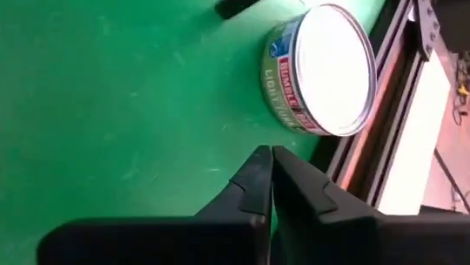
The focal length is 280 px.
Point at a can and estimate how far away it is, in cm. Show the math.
Location: (318, 71)
Edges: (318, 6), (318, 134)
Size in pixels = 134 - 6 = 128 px
Physical size ≈ 8.5 cm
Depth = focal length * physical size / size in pixels = 280 * 8.5 / 128 = 18.6 cm
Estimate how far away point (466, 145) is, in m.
2.628
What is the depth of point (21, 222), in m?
0.112
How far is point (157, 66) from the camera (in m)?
0.152
